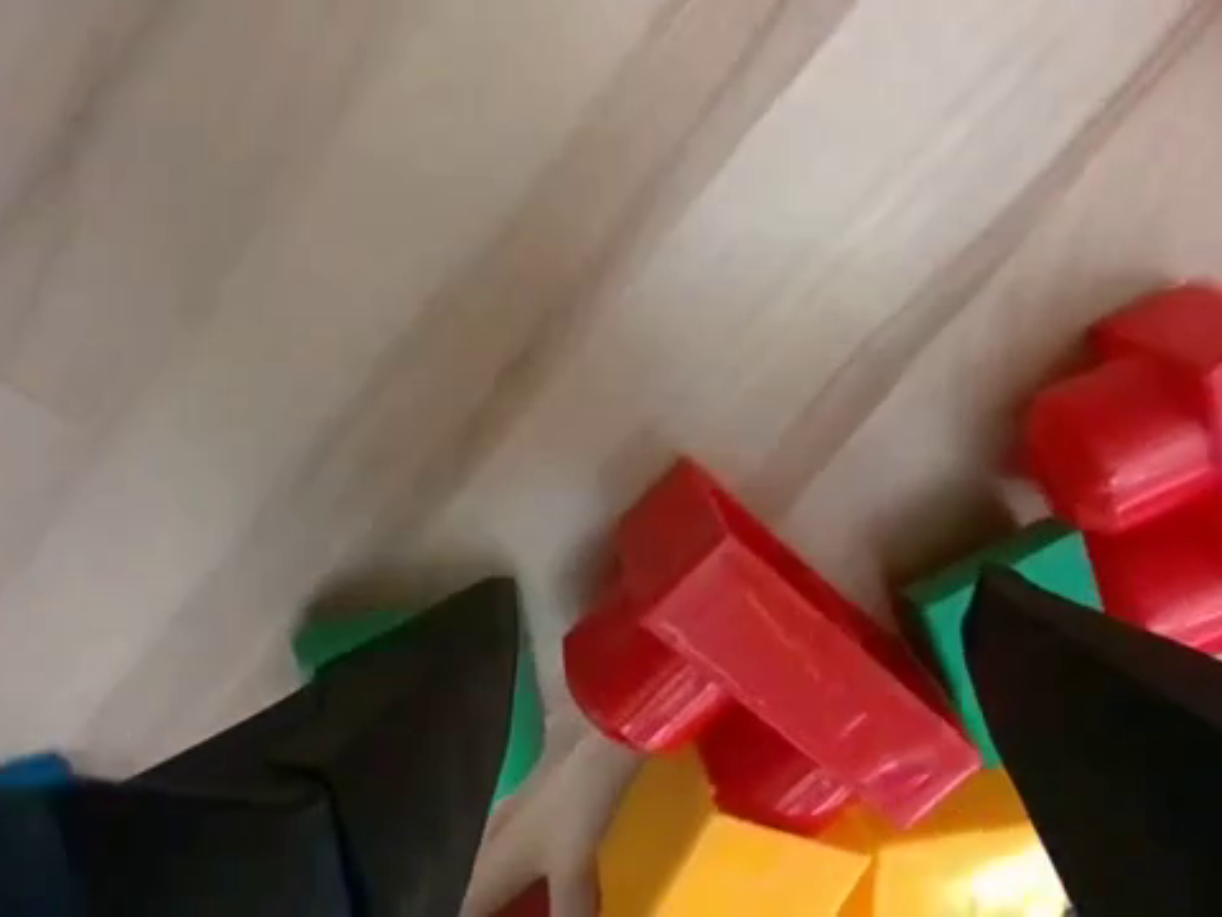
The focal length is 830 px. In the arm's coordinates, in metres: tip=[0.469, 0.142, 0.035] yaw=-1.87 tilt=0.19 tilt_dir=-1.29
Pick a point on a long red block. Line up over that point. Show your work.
Long red block: at (765, 648)
Going straight down, the gripper lands at: (728, 586)
Gap right in the image ≈ 0.006 m
Gap up in the image ≈ -0.010 m
Image right, in the arm's axes = (cos(yaw), sin(yaw)) = (cos(-1.87), sin(-1.87)) = (-0.295, -0.956)
Image up, in the arm's axes = (-sin(yaw), cos(yaw)) = (0.956, -0.295)
Move = gap right · image right + gap up · image up = 0.006 · (-0.295, -0.956) + (-0.010) · (0.956, -0.295) = (-0.011, -0.003) m
Goal = tip + move = (0.469, 0.142) + (-0.011, -0.003) = (0.458, 0.139) m
Distance to move = √((-0.011)² + (-0.003)²) = 0.011 m
Lined up to begin with (within 0.02 m)? 0.011 < 0.02, so yes
